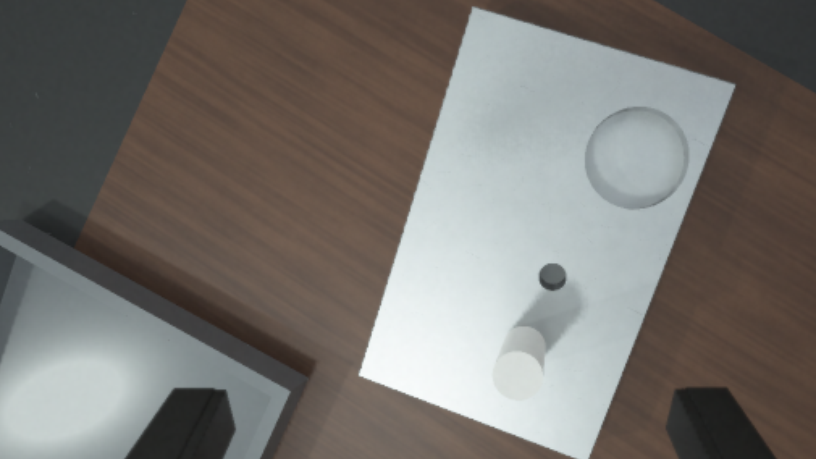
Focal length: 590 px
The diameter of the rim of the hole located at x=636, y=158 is 3.6 centimetres.
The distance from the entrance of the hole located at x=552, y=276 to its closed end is 1.7 centimetres.
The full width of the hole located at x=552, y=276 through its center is 1.0 centimetres.
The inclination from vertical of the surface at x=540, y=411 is 90 degrees.
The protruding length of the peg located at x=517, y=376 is 3.8 centimetres.
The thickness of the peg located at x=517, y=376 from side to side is 1.6 centimetres.
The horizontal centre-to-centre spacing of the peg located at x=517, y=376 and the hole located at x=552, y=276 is 2.9 centimetres.
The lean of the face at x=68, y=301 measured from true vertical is 90 degrees.
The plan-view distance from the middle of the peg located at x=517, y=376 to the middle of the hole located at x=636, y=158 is 8.1 centimetres.
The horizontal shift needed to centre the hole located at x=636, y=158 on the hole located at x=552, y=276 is 5.2 centimetres.
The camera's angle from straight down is 15 degrees.
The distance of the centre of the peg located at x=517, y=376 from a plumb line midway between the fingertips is 1.8 centimetres.
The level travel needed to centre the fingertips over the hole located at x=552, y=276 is 2.2 centimetres.
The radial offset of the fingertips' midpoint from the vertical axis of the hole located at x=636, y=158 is 7.2 centimetres.
